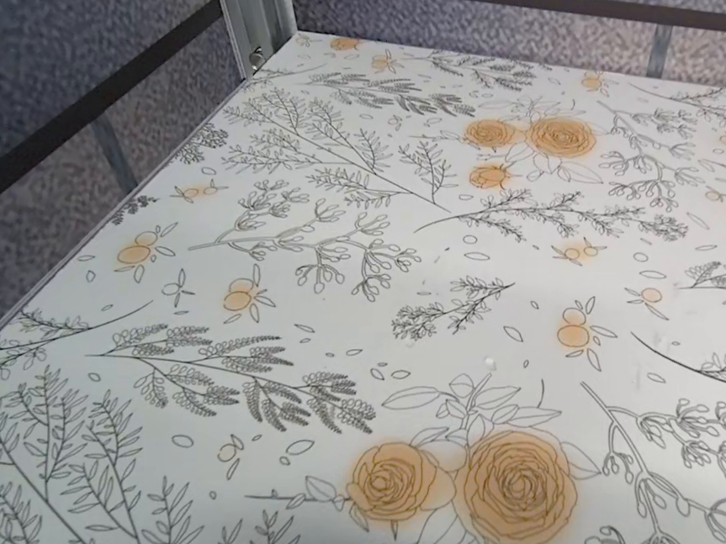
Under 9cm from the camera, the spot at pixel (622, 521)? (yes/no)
no
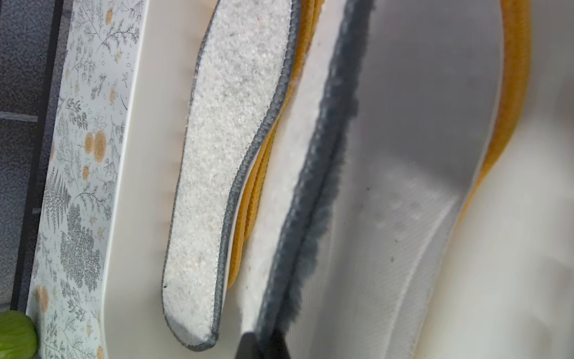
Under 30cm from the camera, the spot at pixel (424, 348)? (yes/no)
yes
